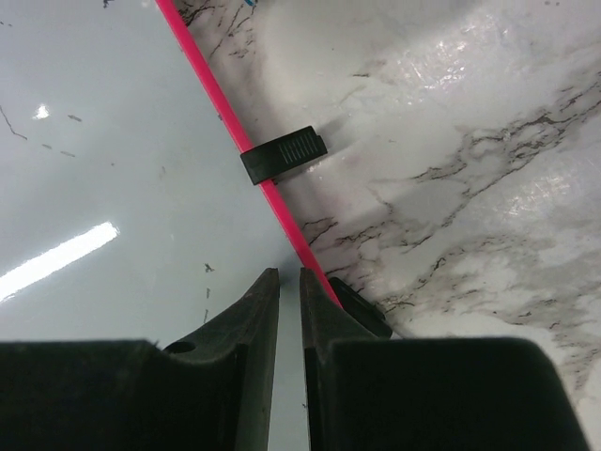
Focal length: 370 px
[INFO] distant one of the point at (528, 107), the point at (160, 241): the point at (160, 241)
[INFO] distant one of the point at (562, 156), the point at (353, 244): the point at (353, 244)
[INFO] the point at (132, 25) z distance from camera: 146 mm
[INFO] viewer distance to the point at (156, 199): 157 mm
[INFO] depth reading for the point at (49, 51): 146 mm
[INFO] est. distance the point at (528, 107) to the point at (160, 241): 159 mm
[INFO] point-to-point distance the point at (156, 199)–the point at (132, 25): 70 mm
